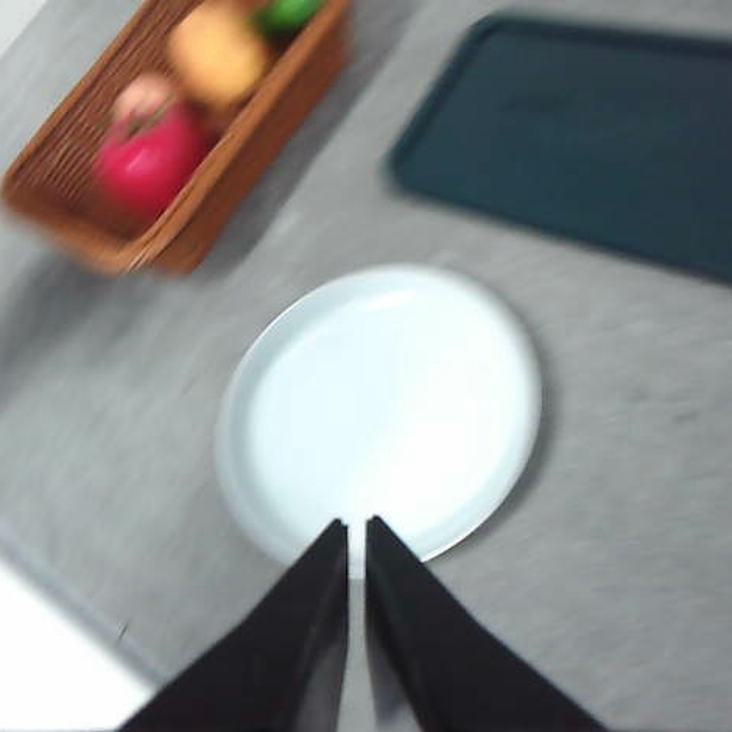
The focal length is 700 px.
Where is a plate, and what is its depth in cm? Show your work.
Pixel: (382, 408)
Endpoints: (218, 419), (541, 408)
Size in the image = sqrt((541 - 218)^2 + (419 - 408)^2) = 323 px
Actual size: about 19.1 cm
Depth = focal length * actual size / size in the image = 700 * 19.1 / 323 = 41.4 cm
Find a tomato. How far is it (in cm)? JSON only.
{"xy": [151, 154], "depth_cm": 49.8}
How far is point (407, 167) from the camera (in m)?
0.479
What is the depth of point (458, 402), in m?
0.391
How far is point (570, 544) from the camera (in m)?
0.341
